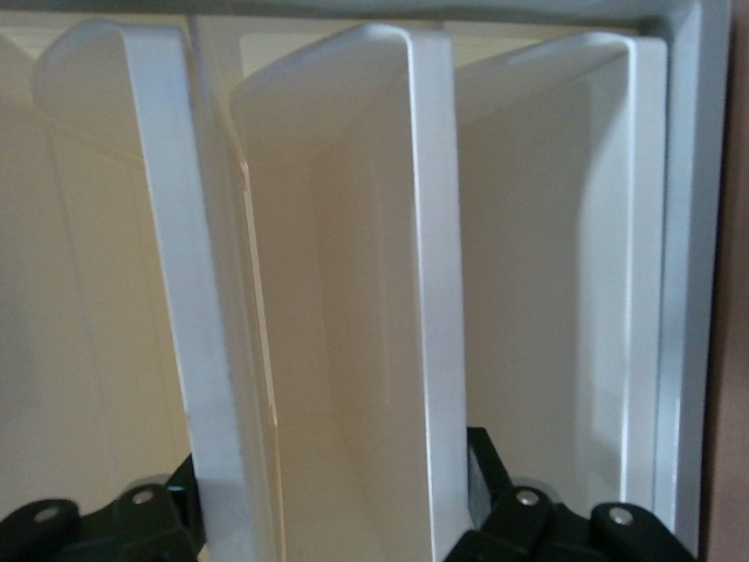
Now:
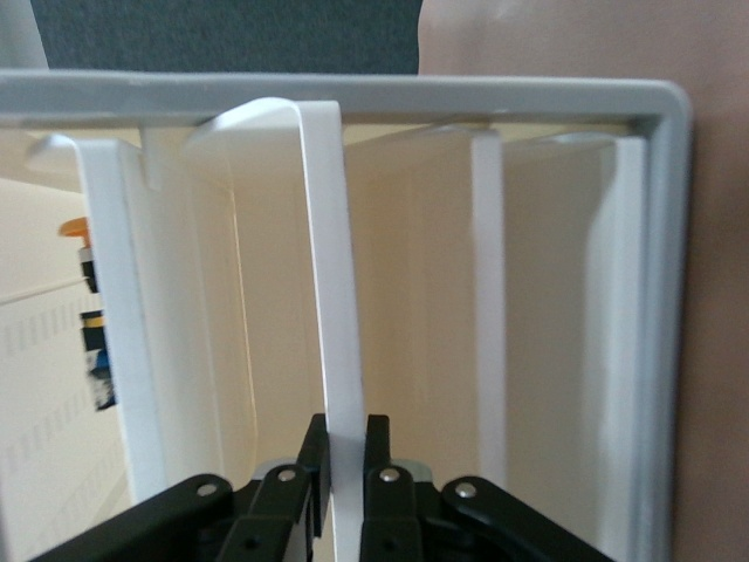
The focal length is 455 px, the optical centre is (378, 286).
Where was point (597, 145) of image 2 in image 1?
[597, 59]
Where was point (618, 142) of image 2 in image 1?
[630, 45]
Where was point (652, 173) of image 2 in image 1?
[676, 90]
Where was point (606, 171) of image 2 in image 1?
[611, 94]
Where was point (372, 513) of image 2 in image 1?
on the gripper
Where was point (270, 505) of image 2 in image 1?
on the gripper
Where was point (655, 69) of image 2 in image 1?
out of view
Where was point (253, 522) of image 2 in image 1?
on the gripper
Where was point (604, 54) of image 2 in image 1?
out of view
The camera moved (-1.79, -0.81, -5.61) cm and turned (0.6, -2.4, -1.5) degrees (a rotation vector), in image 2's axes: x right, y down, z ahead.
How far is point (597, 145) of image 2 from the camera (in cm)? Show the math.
Match in image 1: (597, 59)
Lens distortion: small
Without the rotation = (597, 59) rotated by (-0.6, 2.4, 1.5) degrees = (626, 66)
Disparity in y = 66 − 145 = -79 px
Pixels from centre = 66 − 286 = -220 px
Depth = (focal length × move down − pixels from centre × move ahead) ÷ disparity = (455 × (-0.81) − (-220) × (-5.61)) ÷ (-79) = (-368.55 − 1234.2) ÷ (-79) = -1602.75 ÷ (-79) = 20.3 cm
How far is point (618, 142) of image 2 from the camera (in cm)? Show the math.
Match in image 1: (630, 45)
Lens distortion: small
Without the rotation = (630, 45) rotated by (-0.6, 2.4, 1.5) degrees = (660, 52)
Disparity in y = 52 − 142 = -90 px
Pixels from centre = 52 − 286 = -234 px
Depth = (focal length × move down − pixels from centre × move ahead) ÷ disparity = (455 × (-0.81) − (-234) × (-5.61)) ÷ (-90) = (-368.55 − 1312.74) ÷ (-90) = -1681.29 ÷ (-90) = 18.7 cm
